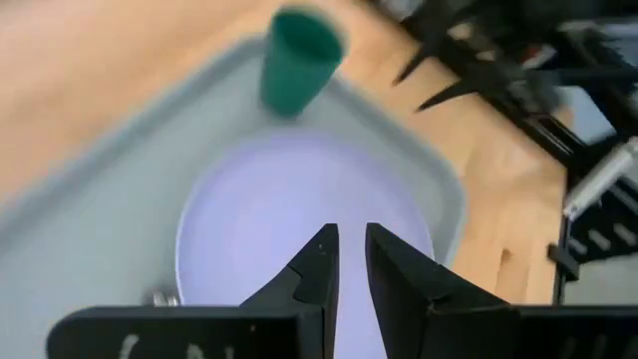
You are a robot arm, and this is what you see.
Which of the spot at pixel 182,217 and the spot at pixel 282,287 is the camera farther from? The spot at pixel 182,217.
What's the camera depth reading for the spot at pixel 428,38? About 296 millimeters.
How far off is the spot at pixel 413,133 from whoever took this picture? About 433 millimeters.
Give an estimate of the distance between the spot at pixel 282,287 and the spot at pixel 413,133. About 402 millimeters.
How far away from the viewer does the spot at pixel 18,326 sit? About 223 millimeters.
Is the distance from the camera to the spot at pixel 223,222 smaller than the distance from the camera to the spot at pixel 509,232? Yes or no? Yes.
